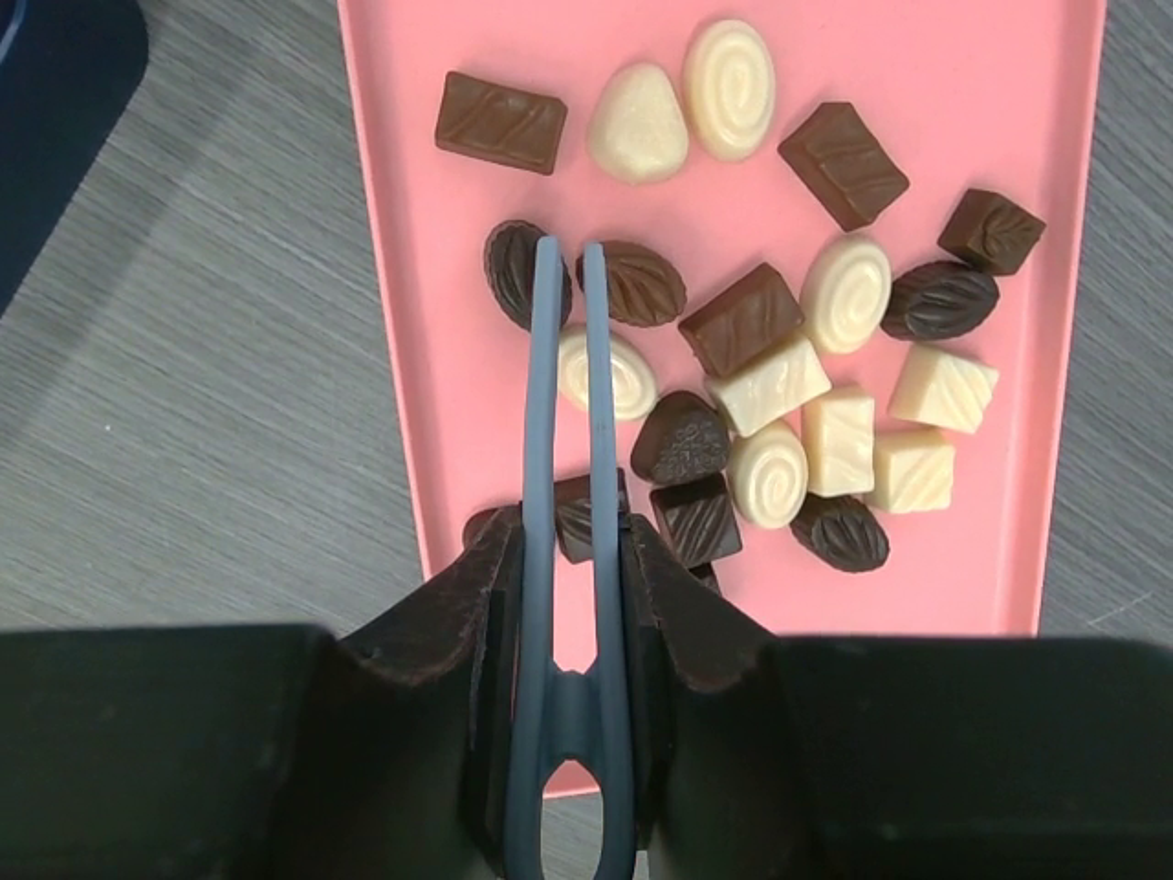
Operator: Which half of the frame is the better place to drop a tool that must not touch the part of the pink tray at 975,96, right or left?
Options: right | left
Robot: left
Operator: With sorted(objs, key=lambda o: o.x), would the pink tray at 975,96 appear after or before a detection at the image's centre column?
Options: before | after
Robot: after
